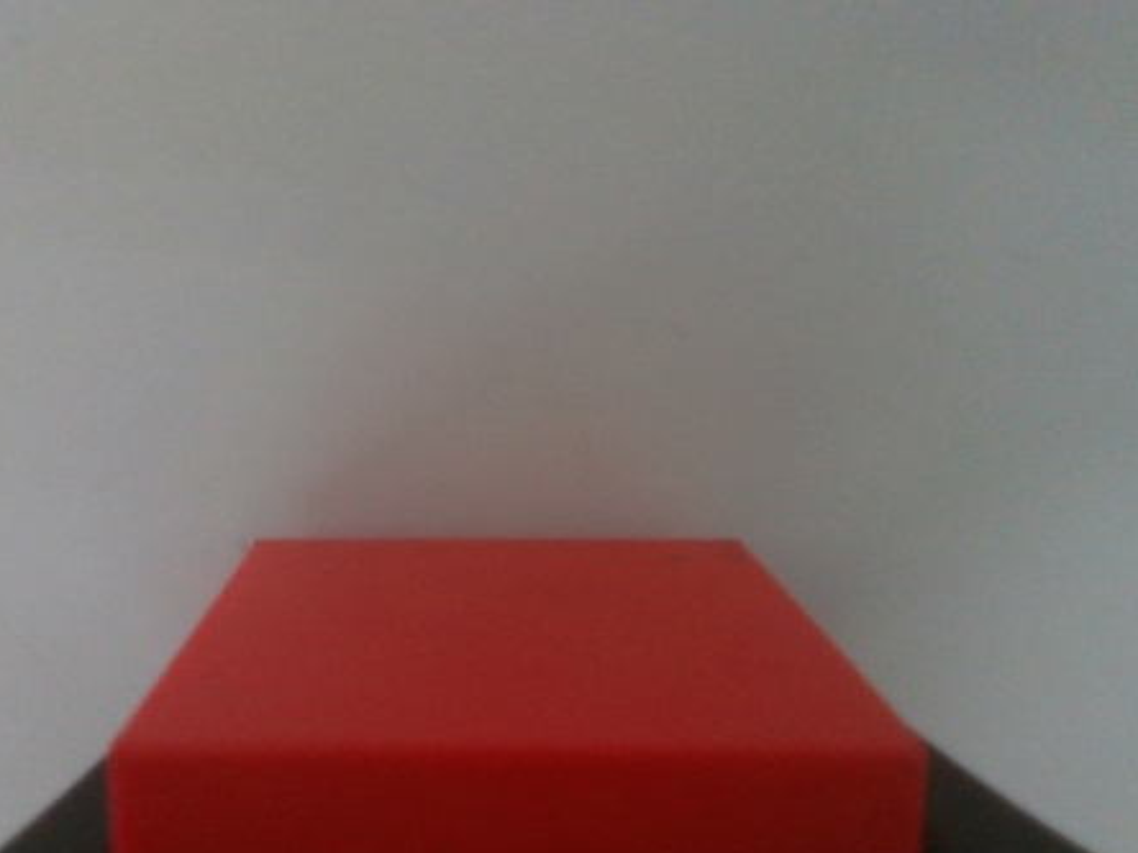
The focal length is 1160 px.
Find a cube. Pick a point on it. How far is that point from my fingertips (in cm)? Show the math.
Where the fingertips would meet: at (504, 764), depth ≈ 11.9 cm
Cube: at (516, 731), depth ≈ 8.5 cm
Forward = object depth - fingertip depth = 8.5 - 11.9 = -3.4 cm
Right of the fingertips ≈ 0.0 cm
Down from the fingertips ≈ -1.1 cm
Straight-line distance = √(forward² + right² + down²) = √((-3.4)² + 0.0² + (-1.1)²) = 3.6 cm
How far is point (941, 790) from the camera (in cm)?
8.9
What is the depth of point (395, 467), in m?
0.140
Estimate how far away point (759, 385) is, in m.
0.140
